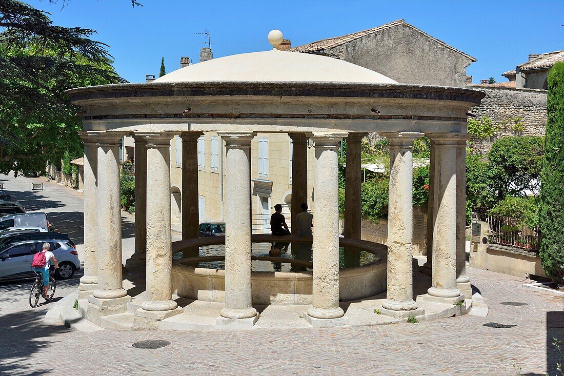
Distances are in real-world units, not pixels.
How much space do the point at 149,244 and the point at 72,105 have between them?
39.1 feet

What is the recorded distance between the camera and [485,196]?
2780 centimetres

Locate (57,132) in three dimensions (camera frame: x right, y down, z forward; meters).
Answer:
(-11.13, -2.75, 32.41)

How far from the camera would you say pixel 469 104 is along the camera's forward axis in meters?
14.9

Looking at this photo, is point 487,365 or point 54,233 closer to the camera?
point 487,365

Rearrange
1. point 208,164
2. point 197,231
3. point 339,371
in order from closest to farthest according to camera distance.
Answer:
point 339,371
point 197,231
point 208,164

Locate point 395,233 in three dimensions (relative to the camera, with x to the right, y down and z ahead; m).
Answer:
(2.40, 0.96, 13.79)

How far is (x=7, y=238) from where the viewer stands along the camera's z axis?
25.0m

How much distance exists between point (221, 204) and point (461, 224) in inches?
984

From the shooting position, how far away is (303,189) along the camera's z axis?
2170cm

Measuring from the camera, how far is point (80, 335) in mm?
13688

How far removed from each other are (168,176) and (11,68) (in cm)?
1089

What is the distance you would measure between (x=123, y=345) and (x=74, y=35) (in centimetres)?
1291

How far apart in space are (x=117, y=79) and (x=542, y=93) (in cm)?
2791

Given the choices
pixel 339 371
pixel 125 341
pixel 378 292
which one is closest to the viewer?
pixel 339 371

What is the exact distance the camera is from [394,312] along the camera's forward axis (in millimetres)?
13602

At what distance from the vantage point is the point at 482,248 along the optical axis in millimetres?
24125

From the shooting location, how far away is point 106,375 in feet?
35.2

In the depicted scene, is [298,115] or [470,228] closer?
[298,115]

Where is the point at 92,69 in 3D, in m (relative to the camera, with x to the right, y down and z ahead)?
(-6.61, -4.12, 22.72)

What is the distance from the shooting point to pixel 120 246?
14.6 m

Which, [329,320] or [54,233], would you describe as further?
[54,233]

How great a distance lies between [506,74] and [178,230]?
123 ft
